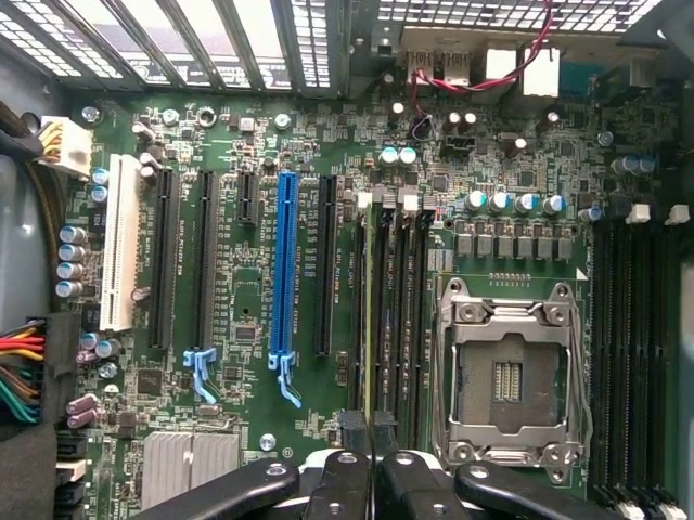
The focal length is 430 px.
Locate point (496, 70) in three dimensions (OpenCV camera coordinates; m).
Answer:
(0.070, -0.091, 0.198)

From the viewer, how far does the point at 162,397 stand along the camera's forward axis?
0.217 m

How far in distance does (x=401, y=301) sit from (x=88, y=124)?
0.188 m

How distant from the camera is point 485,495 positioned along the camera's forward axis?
0.309 ft

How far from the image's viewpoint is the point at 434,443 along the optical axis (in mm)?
216

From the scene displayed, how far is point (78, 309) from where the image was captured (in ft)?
0.712

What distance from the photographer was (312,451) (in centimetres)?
21.7

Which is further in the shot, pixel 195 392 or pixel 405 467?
pixel 195 392

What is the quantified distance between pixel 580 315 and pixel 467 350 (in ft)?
0.208

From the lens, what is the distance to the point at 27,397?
0.187m

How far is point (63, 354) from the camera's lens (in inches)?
7.97

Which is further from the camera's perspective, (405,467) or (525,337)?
(525,337)

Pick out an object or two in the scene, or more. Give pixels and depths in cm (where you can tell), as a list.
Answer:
- CPU socket [511, 373]: 21.8 cm
- ram [369, 314]

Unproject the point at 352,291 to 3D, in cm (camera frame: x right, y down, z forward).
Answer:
(0.4, 1.4, 22.0)

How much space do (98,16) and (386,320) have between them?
178 mm

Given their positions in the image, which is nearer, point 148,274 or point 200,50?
point 200,50

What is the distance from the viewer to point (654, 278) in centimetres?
22.1

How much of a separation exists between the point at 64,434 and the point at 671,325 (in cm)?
32.0
